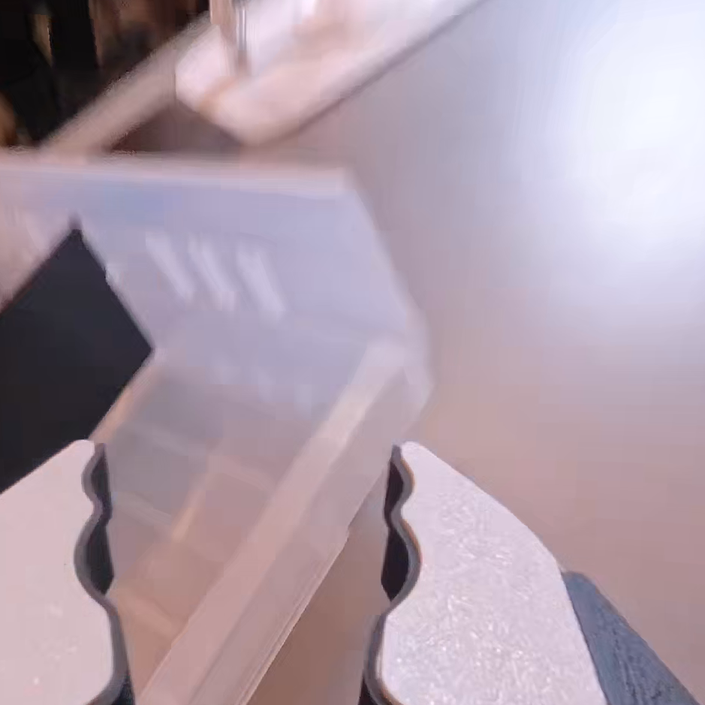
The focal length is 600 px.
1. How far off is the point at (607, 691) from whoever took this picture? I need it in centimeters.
Approximately 7.1 centimeters.
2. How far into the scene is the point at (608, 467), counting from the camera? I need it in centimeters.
Roughly 20.8 centimeters.
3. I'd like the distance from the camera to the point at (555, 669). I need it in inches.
The camera is 2.9 inches from the point at (555, 669).
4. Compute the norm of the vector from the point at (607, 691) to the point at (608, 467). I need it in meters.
The distance is about 0.146 meters.
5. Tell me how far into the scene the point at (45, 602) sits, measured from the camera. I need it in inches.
The point at (45, 602) sits about 2.8 inches away.
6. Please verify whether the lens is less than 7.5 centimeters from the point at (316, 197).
no
